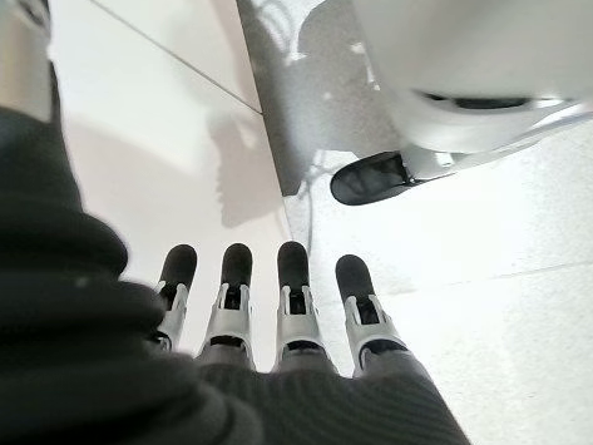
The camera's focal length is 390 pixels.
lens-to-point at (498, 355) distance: 23.4 inches.
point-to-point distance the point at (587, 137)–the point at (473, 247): 7.9 inches.
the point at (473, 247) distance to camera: 23.2 inches.
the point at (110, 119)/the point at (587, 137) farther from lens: The point at (587, 137).
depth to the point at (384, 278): 23.8 inches.
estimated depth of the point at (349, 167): 23.1 inches.
